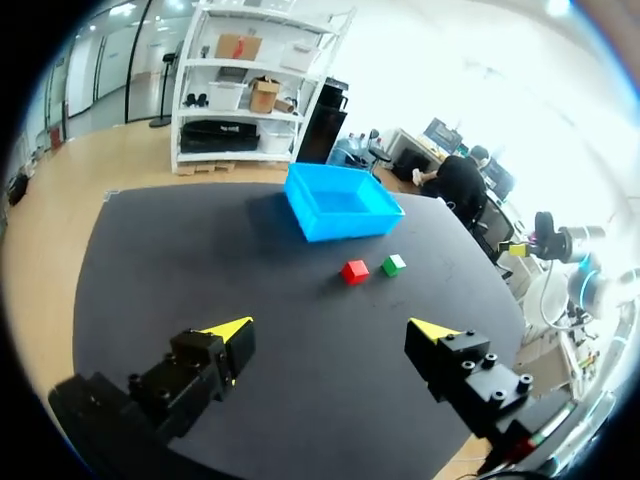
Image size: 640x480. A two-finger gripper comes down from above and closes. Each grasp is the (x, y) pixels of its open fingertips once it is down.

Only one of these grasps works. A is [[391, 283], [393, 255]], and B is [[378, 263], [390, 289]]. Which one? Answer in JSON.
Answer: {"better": "A", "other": "slips"}

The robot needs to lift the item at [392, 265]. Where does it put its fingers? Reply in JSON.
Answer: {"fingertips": [[373, 256], [407, 272]]}

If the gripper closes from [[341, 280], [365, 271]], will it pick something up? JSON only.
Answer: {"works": true}

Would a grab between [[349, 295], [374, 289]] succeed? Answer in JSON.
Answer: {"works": false, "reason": "misses"}

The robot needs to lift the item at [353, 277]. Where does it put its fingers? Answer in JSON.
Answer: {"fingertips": [[346, 259], [357, 293]]}

